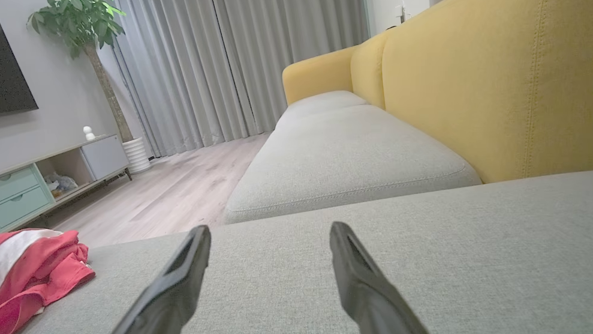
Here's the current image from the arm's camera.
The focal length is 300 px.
Question: 0.78 m: is the spot at (372, 242) farther than that from the camera?
Answer: Nope.

Question: distance from camera to the spot at (113, 232)?
Answer: The camera sees the spot at (113, 232) at a depth of 1.64 m.

Question: I'd like the distance from the camera to the spot at (358, 113).
Answer: The spot at (358, 113) appears at a camera distance of 1.33 m.

Question: If I drew a straight line from the spot at (253, 26) to the spot at (372, 242), how long would it be?
Answer: The distance of the spot at (253, 26) from the spot at (372, 242) is about 3.71 m.

Question: What's the range from the camera to the spot at (261, 18)?
Answer: Looking through the camera, the spot at (261, 18) is about 3.57 m away.

Question: Verify: the spot at (419, 71) has smaller depth from the camera than the spot at (272, 105).
Answer: Yep.

